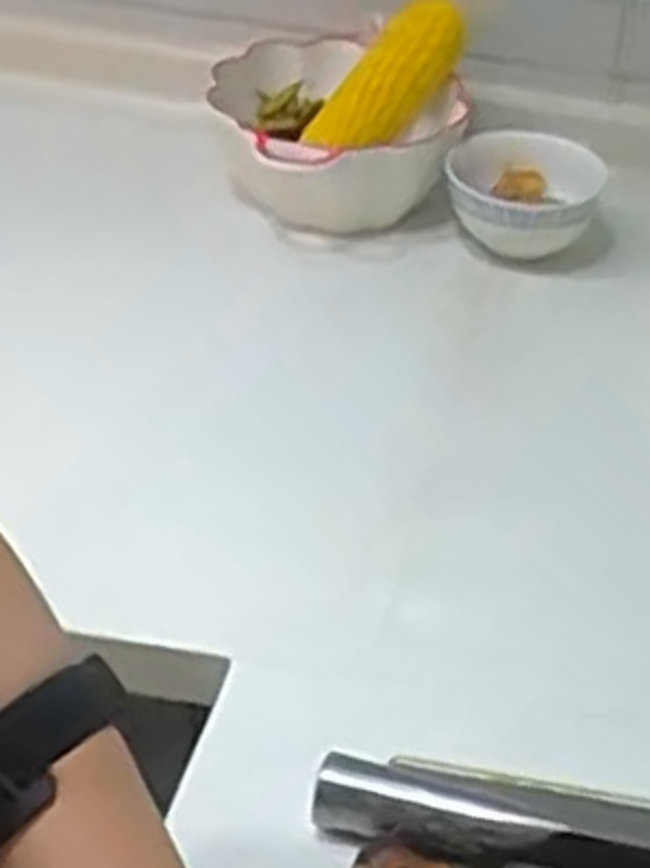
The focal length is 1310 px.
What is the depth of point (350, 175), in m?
0.87
